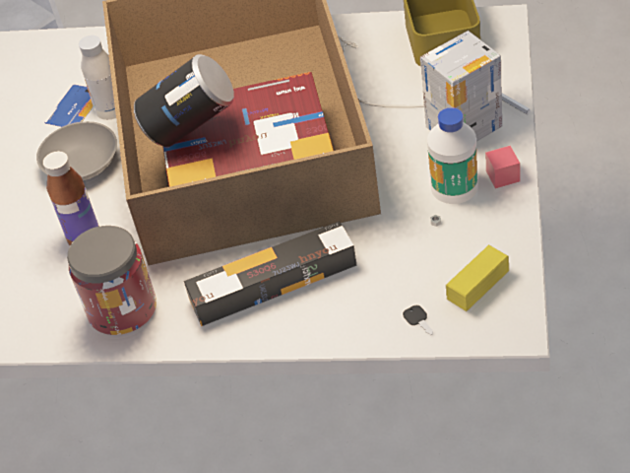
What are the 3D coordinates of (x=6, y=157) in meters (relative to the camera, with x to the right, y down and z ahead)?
(-0.427, -0.110, 1.769)

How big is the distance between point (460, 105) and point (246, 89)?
0.285 metres

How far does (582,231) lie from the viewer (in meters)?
2.357

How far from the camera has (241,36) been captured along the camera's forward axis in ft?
6.120

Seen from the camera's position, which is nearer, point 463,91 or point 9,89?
point 463,91

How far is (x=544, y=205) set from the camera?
2411 millimetres

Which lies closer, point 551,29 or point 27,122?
point 27,122

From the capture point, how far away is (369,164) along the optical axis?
154.4cm

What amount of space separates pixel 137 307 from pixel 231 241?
6.31 inches

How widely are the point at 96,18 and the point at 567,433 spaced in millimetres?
1530

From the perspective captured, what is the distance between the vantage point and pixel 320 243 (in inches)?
60.55

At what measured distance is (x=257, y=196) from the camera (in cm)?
154.8

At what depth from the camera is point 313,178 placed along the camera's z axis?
1.544m

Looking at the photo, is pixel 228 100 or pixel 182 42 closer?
pixel 228 100

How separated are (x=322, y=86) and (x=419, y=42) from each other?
0.148 meters

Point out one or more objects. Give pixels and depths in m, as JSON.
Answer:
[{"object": "bottle", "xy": [97, 76], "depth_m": 1.737}, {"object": "block", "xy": [503, 167], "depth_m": 1.593}]

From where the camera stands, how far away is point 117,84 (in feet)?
5.496

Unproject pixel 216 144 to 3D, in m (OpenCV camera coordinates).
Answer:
(-0.127, -0.118, 1.636)
